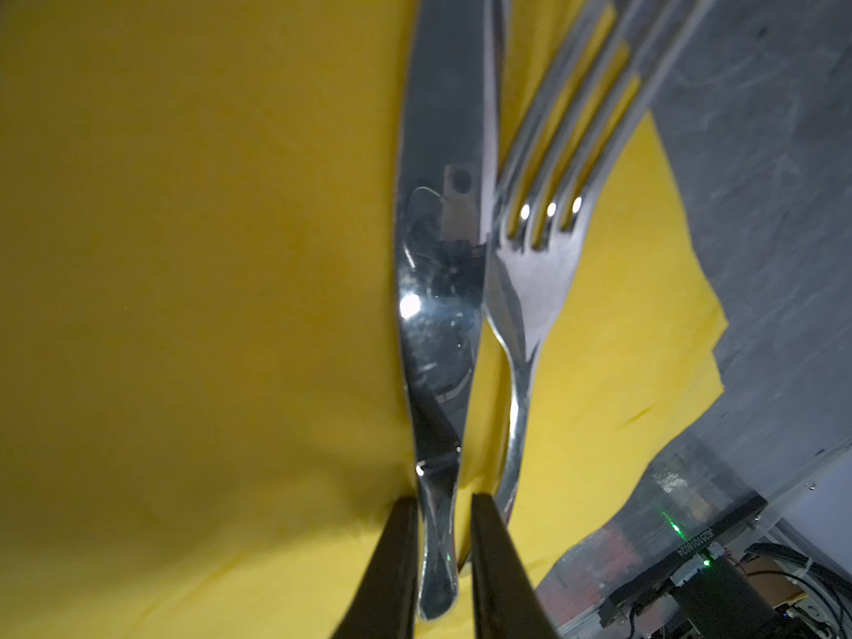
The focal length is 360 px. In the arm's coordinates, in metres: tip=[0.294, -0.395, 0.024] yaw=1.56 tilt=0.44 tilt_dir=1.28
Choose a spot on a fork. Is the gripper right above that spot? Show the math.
Fork: pixel (539, 231)
Spot straight below the gripper: (434, 521)
Offset right in the image ≈ 0.022 m
Offset up in the image ≈ 0.070 m
Image right, in the arm's axes = (cos(yaw), sin(yaw)) = (cos(1.56), sin(1.56)) = (0.011, 1.000)
Image up, in the arm's axes = (-sin(yaw), cos(yaw)) = (-1.000, 0.011)
Move = offset right × image right + offset up × image up = 0.022 × (0.011, 1.000) + 0.070 × (-1.000, 0.011) = (-0.070, 0.023) m
Target = tip + move = (0.294, -0.395) + (-0.070, 0.023) = (0.224, -0.372) m
Length of the move = √((-0.070)² + 0.023²) = 0.074 m
Lined up (within 0.02 m)? 0.074 ≥ 0.02, so no
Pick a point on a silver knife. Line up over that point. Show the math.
Silver knife: pixel (426, 278)
Spot straight below the gripper: (434, 521)
Offset right in the image ≈ 0.000 m
Offset up in the image ≈ 0.066 m
Image right, in the arm's axes = (cos(yaw), sin(yaw)) = (cos(1.56), sin(1.56)) = (0.011, 1.000)
Image up, in the arm's axes = (-sin(yaw), cos(yaw)) = (-1.000, 0.011)
Move = offset right × image right + offset up × image up = 0.000 × (0.011, 1.000) + 0.066 × (-1.000, 0.011) = (-0.066, 0.001) m
Target = tip + move = (0.294, -0.395) + (-0.066, 0.001) = (0.228, -0.394) m
Length of the move = √((-0.066)² + 0.001²) = 0.066 m
Lined up already (within 0.02 m)? 0.066 ≥ 0.02, so no
